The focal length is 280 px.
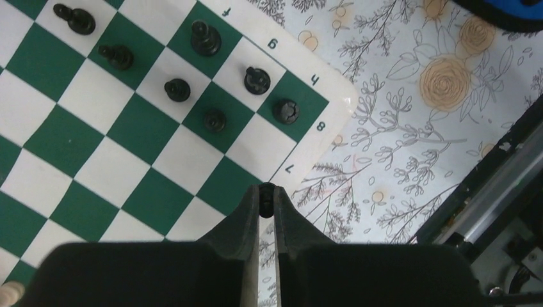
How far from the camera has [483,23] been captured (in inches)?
7.81

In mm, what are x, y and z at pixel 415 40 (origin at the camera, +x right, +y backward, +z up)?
(102, -197, 84)

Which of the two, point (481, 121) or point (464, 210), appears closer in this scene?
point (481, 121)

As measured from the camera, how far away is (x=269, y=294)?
0.706ft

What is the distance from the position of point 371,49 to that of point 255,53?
82 millimetres

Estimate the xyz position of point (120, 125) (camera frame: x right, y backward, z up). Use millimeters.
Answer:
(-105, -188, 21)

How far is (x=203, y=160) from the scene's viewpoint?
0.640ft

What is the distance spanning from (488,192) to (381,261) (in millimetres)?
255

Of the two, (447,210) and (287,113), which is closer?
(287,113)

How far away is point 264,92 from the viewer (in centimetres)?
18.5

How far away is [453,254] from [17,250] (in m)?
0.266

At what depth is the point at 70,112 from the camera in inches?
7.24

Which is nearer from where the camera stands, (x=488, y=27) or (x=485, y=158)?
(x=488, y=27)

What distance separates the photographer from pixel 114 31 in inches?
7.05

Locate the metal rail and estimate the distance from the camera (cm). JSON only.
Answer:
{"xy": [506, 185], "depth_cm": 22.2}

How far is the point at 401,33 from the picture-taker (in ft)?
0.640

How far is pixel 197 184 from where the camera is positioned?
0.197 metres

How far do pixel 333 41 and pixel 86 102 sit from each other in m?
0.175
